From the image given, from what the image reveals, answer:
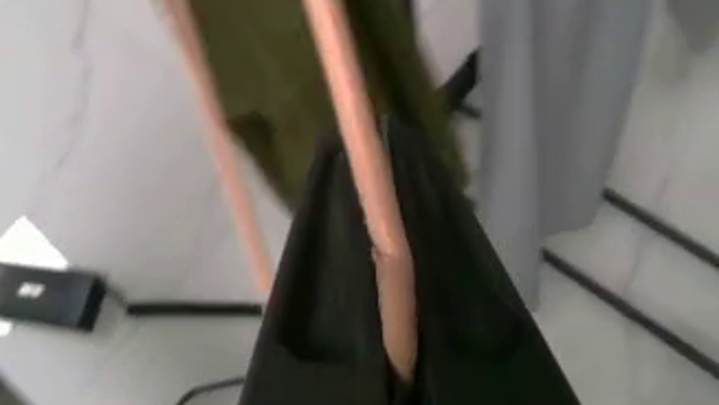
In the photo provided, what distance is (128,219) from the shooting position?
1.248 metres

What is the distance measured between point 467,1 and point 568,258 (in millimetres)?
543

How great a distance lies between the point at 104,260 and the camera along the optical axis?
1223 mm

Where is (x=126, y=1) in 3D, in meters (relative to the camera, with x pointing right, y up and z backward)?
(-0.494, 0.428, -1.448)

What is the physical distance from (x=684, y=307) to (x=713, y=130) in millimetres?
307

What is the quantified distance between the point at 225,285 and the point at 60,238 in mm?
326

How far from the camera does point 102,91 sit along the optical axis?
1.363m

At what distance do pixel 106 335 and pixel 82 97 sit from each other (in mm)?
486

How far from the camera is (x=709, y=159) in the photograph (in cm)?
117.5

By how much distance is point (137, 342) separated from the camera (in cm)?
116.5

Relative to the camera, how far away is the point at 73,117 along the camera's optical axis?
1.342 meters

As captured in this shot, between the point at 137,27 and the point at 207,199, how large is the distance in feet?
1.431

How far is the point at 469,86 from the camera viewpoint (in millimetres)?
1265

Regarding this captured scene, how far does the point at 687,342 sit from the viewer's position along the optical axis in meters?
1.075

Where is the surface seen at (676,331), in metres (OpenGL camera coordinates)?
(0.466, -0.188, -1.084)

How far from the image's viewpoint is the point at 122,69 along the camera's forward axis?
1.378 metres

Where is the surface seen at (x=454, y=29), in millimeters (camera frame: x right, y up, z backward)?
(180, 330, -1343)
